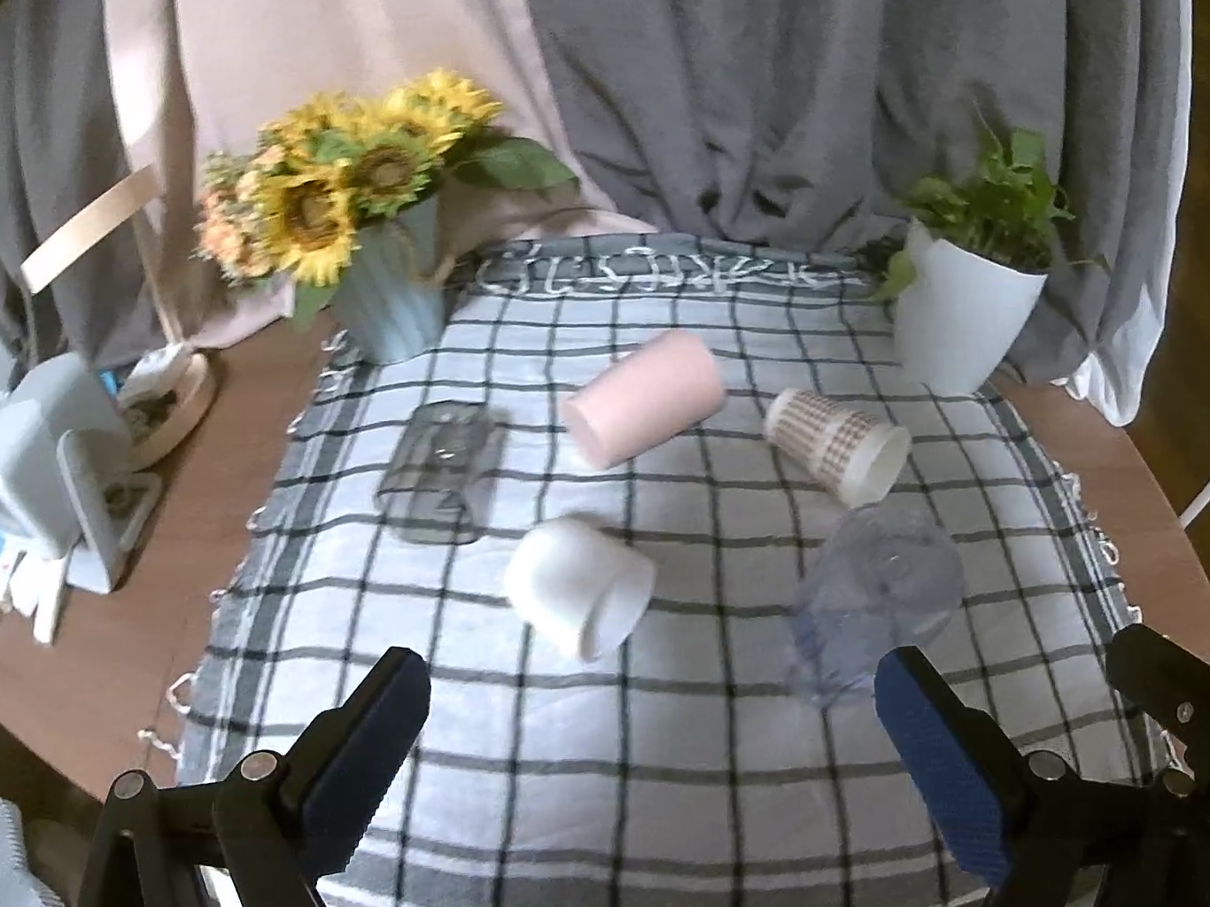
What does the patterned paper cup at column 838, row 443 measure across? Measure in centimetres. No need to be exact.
6
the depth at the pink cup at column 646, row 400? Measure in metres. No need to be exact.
0.38
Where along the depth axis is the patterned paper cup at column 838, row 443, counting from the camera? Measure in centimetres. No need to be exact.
36
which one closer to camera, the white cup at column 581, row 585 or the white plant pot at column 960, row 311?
white cup
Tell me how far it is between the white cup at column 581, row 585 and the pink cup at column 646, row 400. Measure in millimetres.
160
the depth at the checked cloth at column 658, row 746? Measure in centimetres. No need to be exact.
28
